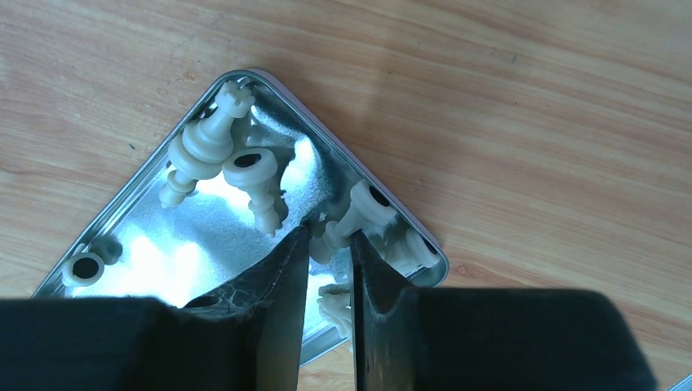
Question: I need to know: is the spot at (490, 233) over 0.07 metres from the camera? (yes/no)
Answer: yes

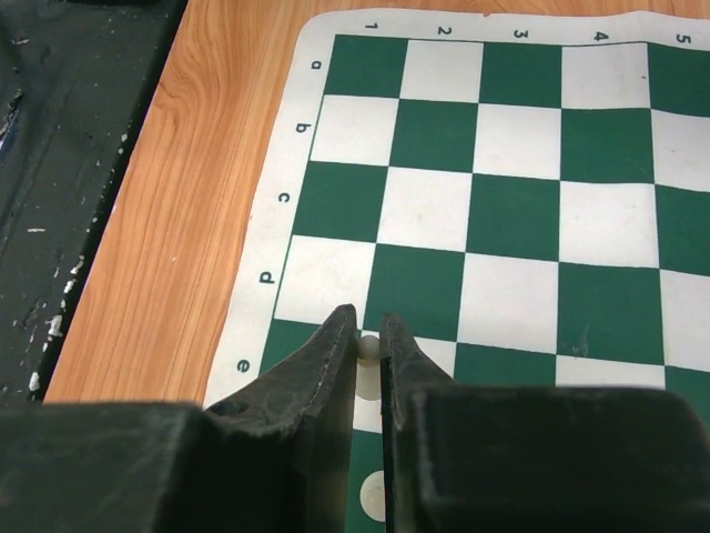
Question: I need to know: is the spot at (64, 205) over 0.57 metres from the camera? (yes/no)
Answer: no

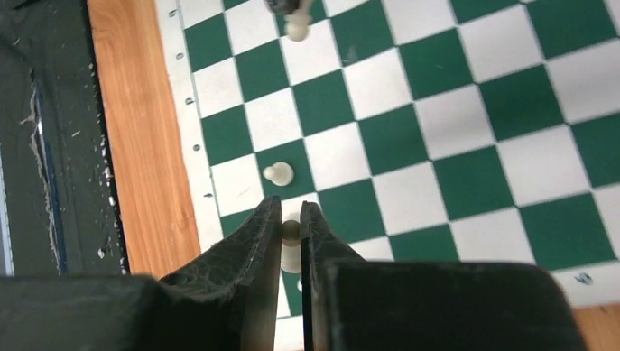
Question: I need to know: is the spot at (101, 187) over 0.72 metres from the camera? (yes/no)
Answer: no

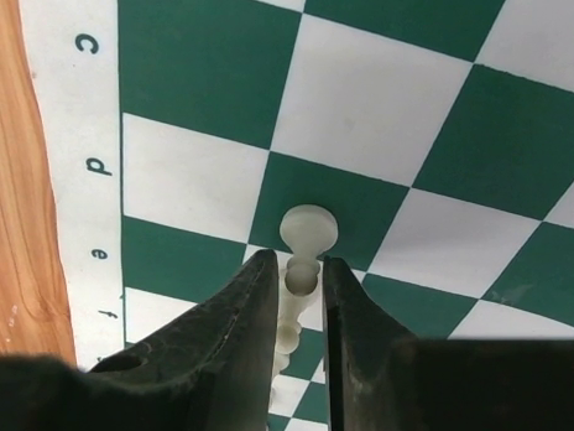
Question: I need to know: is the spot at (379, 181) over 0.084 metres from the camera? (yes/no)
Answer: yes

